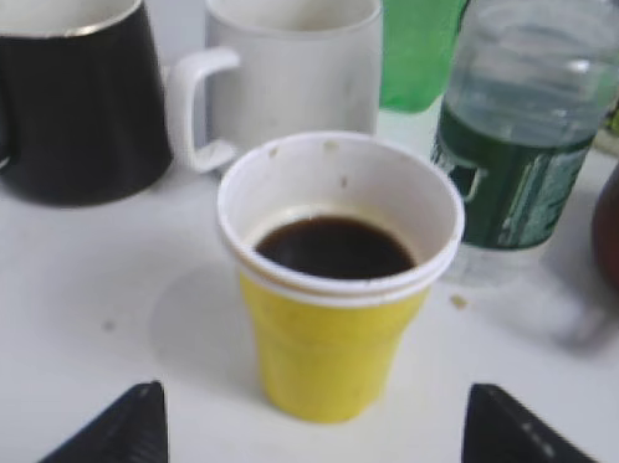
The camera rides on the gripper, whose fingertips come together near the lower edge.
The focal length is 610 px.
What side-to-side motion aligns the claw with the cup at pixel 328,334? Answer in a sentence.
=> That's 0.2 inches to the right.
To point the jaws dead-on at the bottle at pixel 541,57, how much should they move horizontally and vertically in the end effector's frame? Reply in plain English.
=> 3.0 inches to the right and 2.6 inches up in the end effector's frame.
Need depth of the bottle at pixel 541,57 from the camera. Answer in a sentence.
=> I'd estimate 8.0 inches.
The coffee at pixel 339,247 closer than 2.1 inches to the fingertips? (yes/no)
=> No.
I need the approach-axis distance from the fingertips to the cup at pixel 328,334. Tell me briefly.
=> Estimated 2.1 inches.
